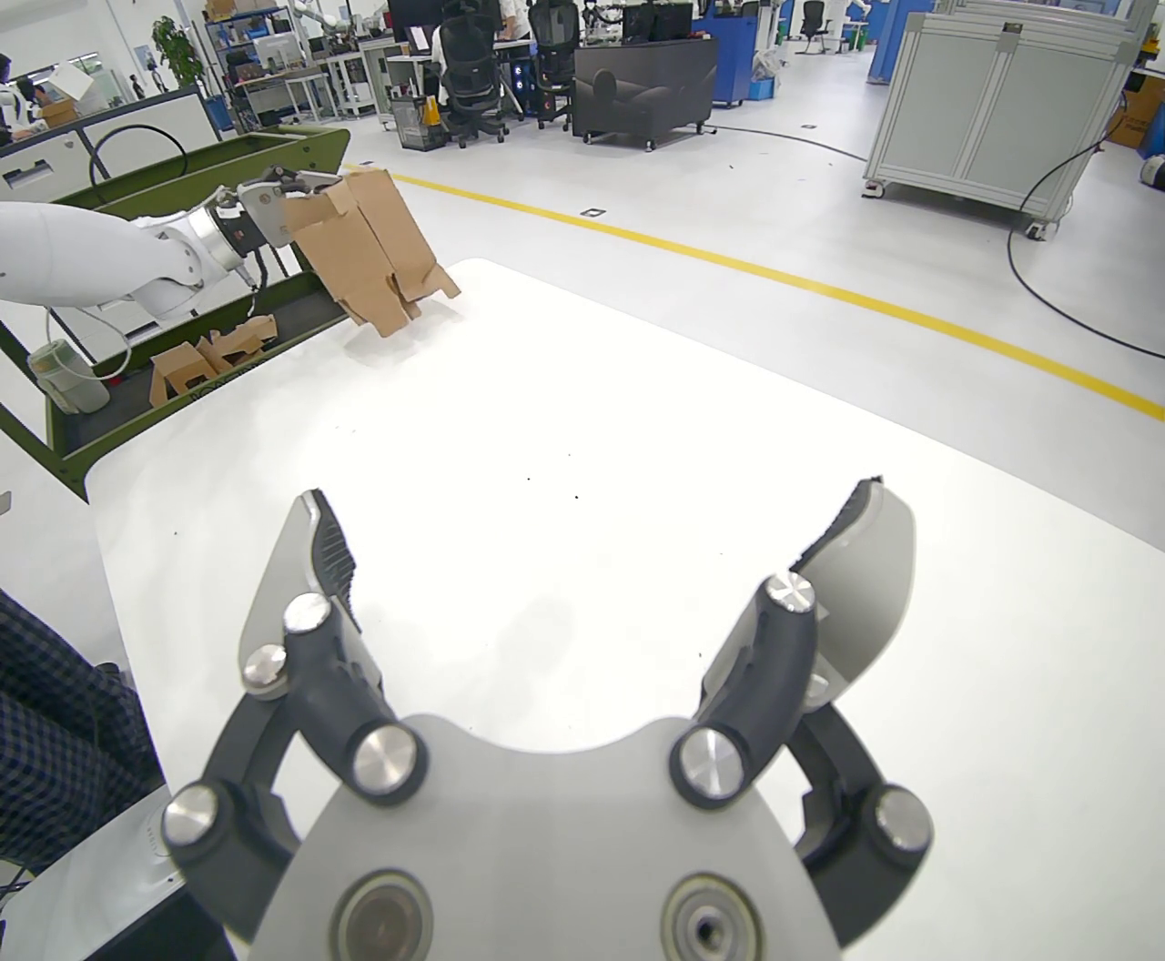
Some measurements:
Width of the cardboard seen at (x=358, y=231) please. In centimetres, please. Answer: The physical width of the cardboard seen at (x=358, y=231) comes out to 13.4 centimetres.
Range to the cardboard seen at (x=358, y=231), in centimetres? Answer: The cardboard seen at (x=358, y=231) has a depth from the camera of 49.3 centimetres.
